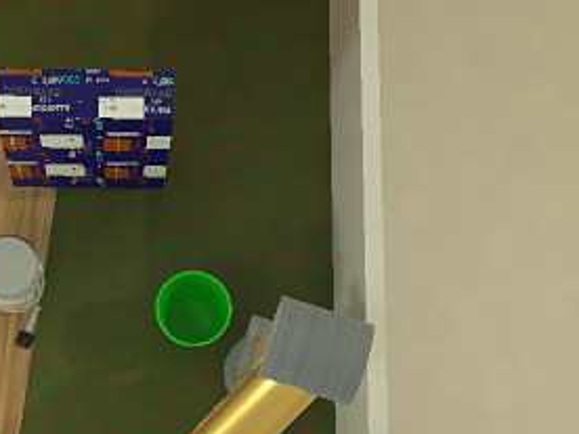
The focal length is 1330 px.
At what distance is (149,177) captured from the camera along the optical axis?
159.9 cm

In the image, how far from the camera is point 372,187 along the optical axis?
1469mm

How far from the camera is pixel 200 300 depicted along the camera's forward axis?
161.9cm

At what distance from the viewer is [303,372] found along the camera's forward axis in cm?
104.9

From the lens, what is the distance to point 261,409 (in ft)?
3.544

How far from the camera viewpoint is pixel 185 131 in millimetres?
1675

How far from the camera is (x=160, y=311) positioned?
5.069 ft

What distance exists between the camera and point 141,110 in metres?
1.382
